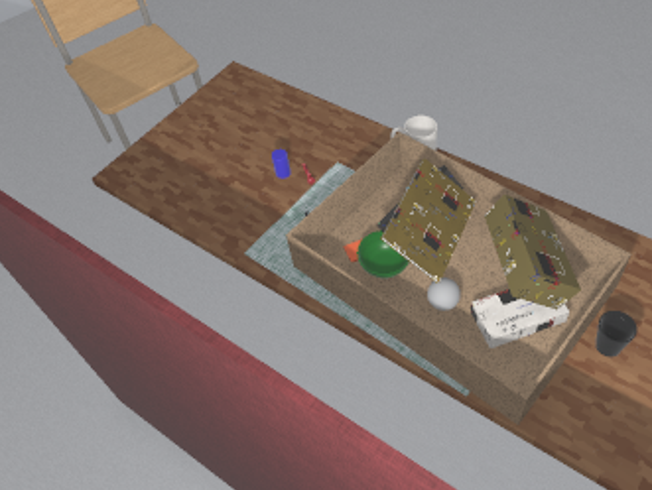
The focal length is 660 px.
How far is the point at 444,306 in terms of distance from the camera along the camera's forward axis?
4.505 feet

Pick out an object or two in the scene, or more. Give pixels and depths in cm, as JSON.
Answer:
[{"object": "book", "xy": [428, 221], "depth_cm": 140.1}, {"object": "bowl", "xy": [379, 256], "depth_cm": 151.2}, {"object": "box", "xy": [530, 252], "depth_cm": 124.8}]

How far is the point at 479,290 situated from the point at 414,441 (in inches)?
35.41

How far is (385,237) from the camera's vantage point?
1339mm

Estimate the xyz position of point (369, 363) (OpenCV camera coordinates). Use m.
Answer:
(0.160, 0.416, 2.334)

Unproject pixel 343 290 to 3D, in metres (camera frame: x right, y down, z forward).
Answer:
(0.042, 0.096, 1.414)

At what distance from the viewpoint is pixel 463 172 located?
59.27 inches

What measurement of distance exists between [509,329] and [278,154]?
713mm

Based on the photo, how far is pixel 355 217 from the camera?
159.3 centimetres

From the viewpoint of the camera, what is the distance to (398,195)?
161.9 centimetres

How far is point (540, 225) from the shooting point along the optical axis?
1340 millimetres

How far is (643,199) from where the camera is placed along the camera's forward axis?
2.62 meters

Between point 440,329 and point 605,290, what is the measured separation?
0.34 metres

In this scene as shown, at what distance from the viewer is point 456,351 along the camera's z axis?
1228 mm
